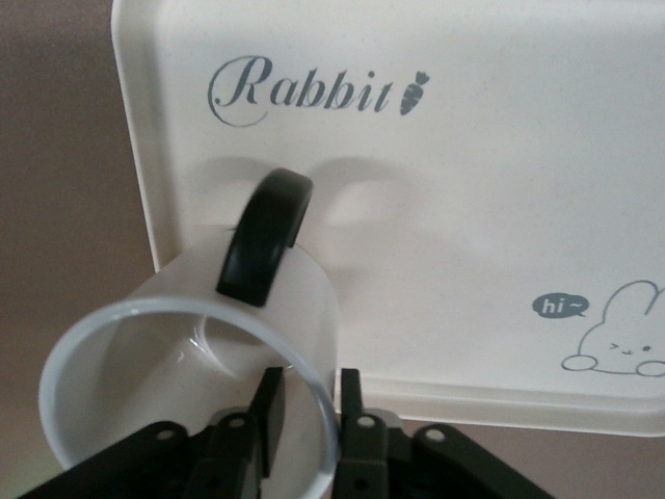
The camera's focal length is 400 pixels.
What is the distance between the camera and the cup at x=198, y=365? Round it.
=> 8 in or so.
What is the distance between the camera and point x=134, y=211? Round it.
=> 8 in or so.
What is the distance between the camera and point x=636, y=253? Round it.
=> 7 in or so.
